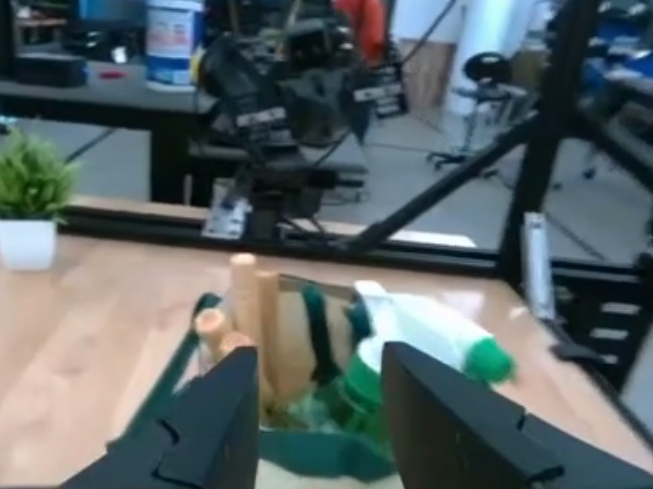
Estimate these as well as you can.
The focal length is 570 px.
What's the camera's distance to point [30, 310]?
Around 0.570 m.
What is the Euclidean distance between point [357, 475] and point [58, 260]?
Around 0.573 m.
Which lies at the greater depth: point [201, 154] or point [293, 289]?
Point [201, 154].
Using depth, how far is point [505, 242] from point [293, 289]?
Around 0.515 m.
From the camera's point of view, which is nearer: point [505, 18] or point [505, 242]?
Point [505, 242].
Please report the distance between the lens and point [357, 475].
Around 0.249 m.
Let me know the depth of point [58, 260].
Around 0.690 m.
